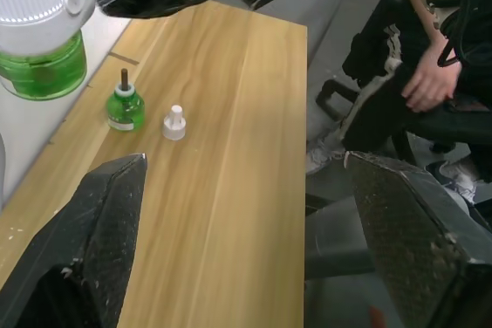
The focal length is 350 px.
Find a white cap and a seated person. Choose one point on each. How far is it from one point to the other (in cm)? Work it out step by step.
White cap: at (173, 122), depth ≈ 39.0 cm
Seated person: at (430, 76), depth ≈ 78.9 cm
Difference across the image ≈ 55.4 cm
Depth difference = 78.9 − 39.0 = 39.9 cm
Straight-line distance = √(difference across the image² + depth difference²) = √(55.4² + 39.9²) = 68.3 cm
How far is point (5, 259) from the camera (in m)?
0.288
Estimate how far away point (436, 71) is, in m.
0.777
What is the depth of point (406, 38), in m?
0.855
